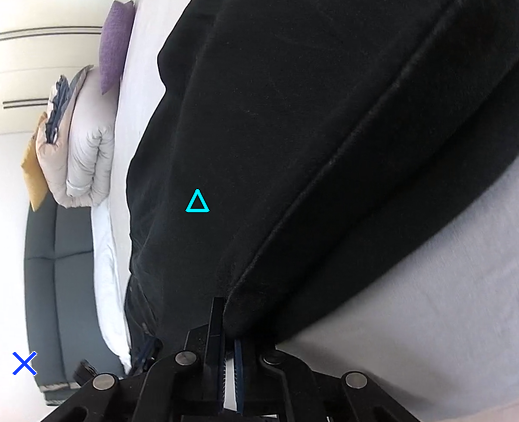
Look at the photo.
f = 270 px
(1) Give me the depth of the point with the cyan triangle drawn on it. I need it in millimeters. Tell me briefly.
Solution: Somewhere near 144mm.
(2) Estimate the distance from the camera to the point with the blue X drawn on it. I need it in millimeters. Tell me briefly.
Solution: That's 939mm.
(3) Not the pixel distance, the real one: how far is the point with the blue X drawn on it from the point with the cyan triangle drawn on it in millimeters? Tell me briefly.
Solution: Approximately 1818mm.
